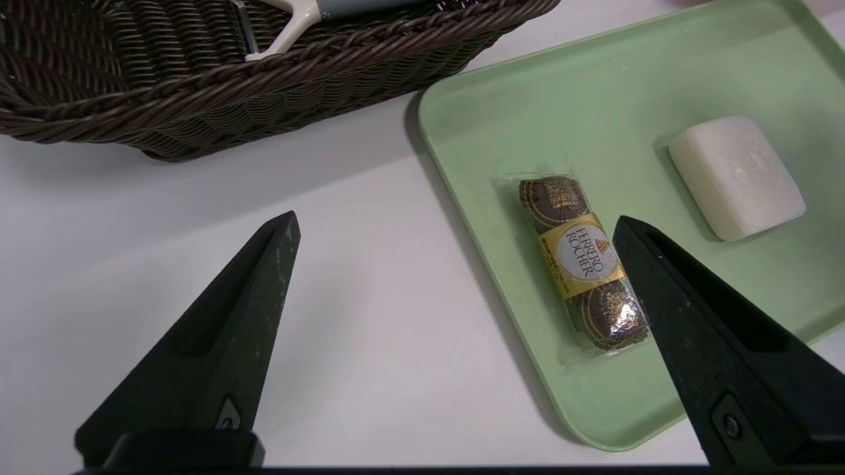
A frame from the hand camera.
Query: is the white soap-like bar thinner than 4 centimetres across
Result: no
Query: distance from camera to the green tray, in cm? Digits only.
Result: 33.0
